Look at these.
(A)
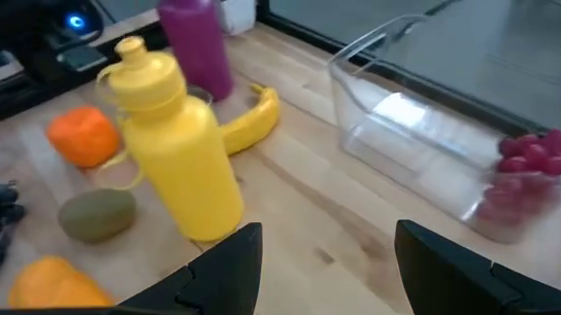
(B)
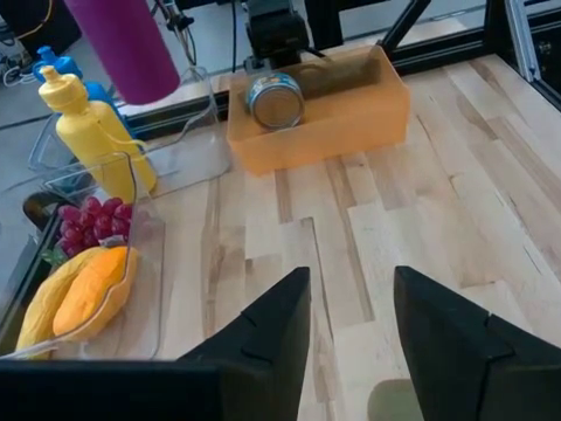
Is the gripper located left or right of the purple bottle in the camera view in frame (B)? Right
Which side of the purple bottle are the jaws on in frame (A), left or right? Right
